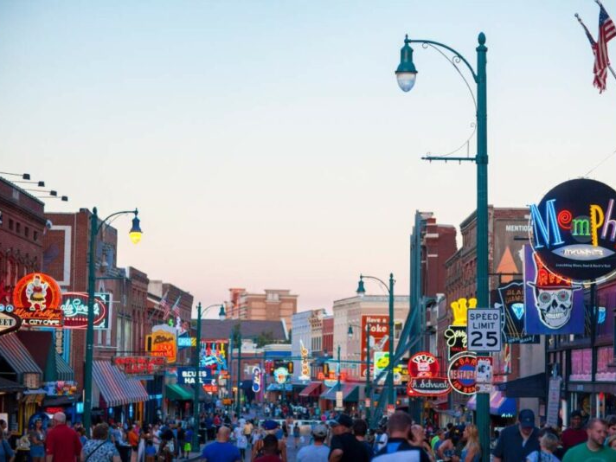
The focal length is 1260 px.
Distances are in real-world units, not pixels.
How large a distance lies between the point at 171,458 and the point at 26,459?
795cm

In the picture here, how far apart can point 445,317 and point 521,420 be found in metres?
60.6

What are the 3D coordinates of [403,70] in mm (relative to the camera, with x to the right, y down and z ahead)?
(1548, -2599, 20438)

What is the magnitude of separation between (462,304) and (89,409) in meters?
27.1

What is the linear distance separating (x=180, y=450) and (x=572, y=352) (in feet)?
74.7

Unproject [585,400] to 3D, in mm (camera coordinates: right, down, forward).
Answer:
(8665, 5286, 39382)

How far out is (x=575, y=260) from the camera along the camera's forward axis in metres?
29.9

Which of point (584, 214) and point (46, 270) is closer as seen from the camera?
point (584, 214)

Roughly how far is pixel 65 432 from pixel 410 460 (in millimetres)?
10351

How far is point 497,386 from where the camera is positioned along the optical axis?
5149 cm

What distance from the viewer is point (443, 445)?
21.7 metres

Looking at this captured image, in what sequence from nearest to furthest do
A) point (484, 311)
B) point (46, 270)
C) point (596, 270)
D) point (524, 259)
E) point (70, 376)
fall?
point (484, 311)
point (596, 270)
point (524, 259)
point (70, 376)
point (46, 270)

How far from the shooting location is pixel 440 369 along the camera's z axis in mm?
76858

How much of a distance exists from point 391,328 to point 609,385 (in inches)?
893

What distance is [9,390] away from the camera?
4079cm

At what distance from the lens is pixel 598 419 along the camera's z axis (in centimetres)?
1363

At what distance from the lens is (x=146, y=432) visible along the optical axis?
44.7 metres

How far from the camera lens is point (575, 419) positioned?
1913cm

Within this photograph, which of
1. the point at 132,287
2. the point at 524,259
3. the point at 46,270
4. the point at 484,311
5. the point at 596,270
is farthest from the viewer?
the point at 132,287

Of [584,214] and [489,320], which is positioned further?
[584,214]

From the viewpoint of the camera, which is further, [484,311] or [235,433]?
[235,433]

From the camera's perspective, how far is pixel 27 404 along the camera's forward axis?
157 ft

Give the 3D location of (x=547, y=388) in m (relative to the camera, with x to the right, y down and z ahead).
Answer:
(8.35, 5.51, 44.01)
